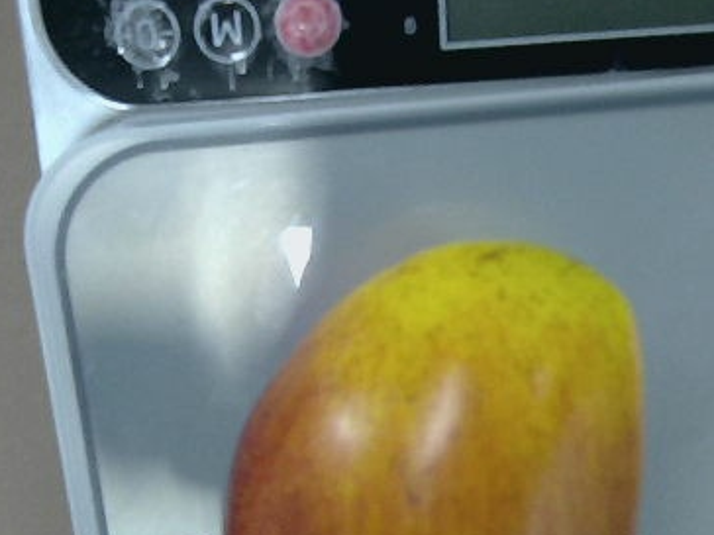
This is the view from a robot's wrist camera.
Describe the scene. A fruit with yellow and reddish-orange skin rests on the grey platform of a digital scale. Part of the scale's black control panel, with round buttons and a display, is visible at the top. Light reflects off both the fruit and the platform.
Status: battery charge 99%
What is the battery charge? The battery charge is 99%.
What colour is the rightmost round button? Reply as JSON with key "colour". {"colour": "pink"}
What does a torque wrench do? It tightens a bolt or nut to a specific torque.
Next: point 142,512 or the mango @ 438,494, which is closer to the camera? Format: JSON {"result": "mango @ 438,494"}
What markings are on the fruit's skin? The skin has small dark specks, most visible on its yellow end.
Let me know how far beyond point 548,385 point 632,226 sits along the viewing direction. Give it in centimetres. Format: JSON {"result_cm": 4.8}
